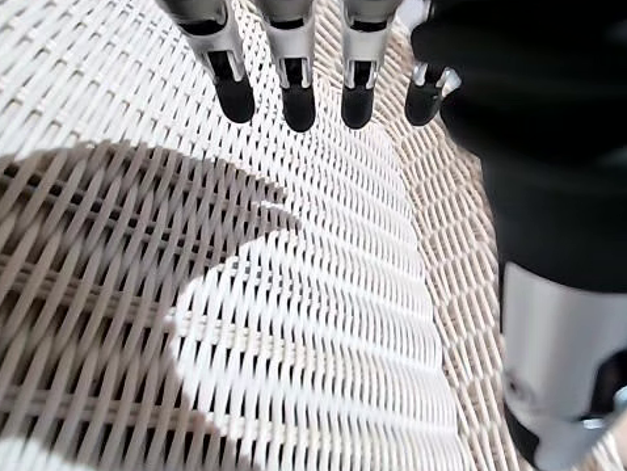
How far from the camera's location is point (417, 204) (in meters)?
0.305

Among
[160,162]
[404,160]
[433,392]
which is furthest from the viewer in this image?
[404,160]

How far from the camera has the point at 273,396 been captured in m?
0.152

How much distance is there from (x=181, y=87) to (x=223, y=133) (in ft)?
0.091

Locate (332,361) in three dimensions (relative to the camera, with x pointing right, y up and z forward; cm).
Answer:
(0.8, -5.5, 17.9)

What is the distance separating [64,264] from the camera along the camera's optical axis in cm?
12.3

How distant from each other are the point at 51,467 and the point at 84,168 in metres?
0.091

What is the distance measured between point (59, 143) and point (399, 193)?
22.3 cm

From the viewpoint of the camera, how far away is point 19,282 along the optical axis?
0.371ft

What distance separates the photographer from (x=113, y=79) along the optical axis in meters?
0.166

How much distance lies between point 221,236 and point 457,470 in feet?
0.531

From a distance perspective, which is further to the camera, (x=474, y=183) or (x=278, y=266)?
(x=474, y=183)

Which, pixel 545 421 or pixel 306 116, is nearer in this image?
pixel 545 421

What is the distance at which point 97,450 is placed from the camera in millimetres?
109

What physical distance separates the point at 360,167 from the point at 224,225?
0.132 metres

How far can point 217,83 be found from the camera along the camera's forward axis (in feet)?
0.409

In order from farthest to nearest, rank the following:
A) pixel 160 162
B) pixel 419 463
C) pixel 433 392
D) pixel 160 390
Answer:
1. pixel 433 392
2. pixel 419 463
3. pixel 160 162
4. pixel 160 390

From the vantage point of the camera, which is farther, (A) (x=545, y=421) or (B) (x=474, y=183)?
(B) (x=474, y=183)

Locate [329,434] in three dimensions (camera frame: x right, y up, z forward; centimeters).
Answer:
(0.6, -7.8, 16.2)

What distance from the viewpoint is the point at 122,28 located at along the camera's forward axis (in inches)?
7.15

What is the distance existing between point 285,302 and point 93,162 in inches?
3.58

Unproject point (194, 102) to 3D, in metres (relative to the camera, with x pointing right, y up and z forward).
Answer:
(-0.056, 0.063, 0.194)

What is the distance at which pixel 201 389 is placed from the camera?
13.5cm
